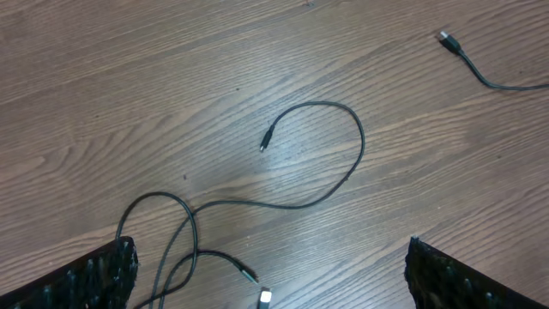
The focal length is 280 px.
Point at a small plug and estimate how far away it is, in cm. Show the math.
Position in the image: (447, 39)
Edges: (439, 35), (460, 51)
Span in pixels = √((460 - 439)² + (51 - 35)²) = 26 px
Actual span ≈ 4.1 cm
Distance = focal length · actual span / span in pixels = 280 · 4.1 / 26 = 44.2 cm
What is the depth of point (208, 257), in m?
0.394
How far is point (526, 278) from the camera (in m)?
0.419
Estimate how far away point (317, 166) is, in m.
0.409
